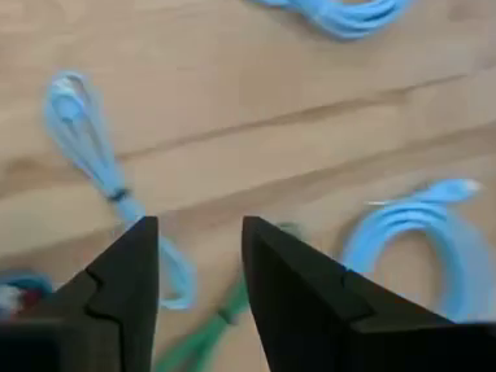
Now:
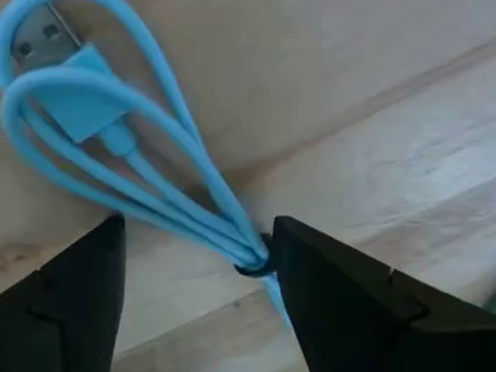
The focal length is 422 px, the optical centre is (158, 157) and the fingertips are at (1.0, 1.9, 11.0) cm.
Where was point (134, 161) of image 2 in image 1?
[81, 135]
